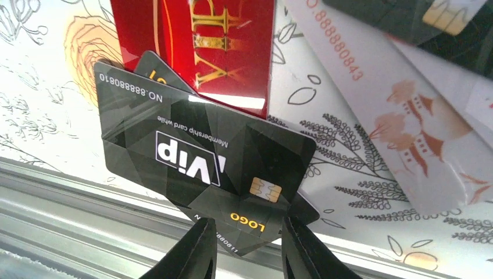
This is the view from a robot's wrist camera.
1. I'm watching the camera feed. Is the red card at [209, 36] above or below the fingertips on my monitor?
Above
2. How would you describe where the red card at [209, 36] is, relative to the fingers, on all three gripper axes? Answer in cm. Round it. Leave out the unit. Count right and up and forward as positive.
-1, 7, 1
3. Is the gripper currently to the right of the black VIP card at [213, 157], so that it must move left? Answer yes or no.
Yes
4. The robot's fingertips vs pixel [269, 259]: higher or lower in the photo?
Higher
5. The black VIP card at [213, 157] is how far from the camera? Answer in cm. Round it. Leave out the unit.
9
